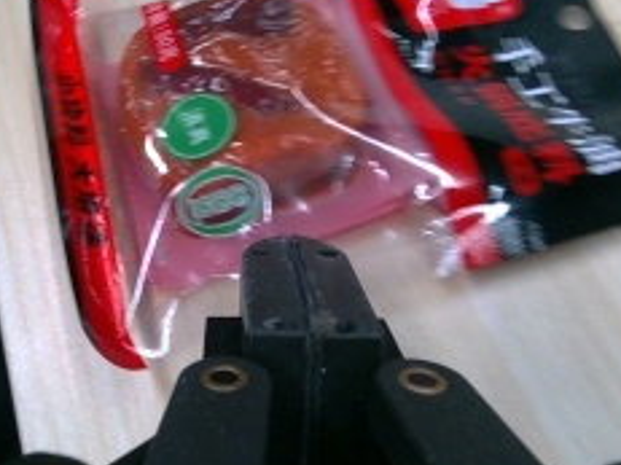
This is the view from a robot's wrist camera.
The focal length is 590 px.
estimated depth of the spot at [28, 340]: 5 inches
distance camera to the spot at [33, 407]: 5 inches
nearest pick (the spot at [68, 76], the spot at [76, 434]): the spot at [76, 434]
the spot at [514, 197] camera range: 5 inches
lens-to-spot at [418, 229] distance: 6 inches
the spot at [318, 4] depth: 6 inches
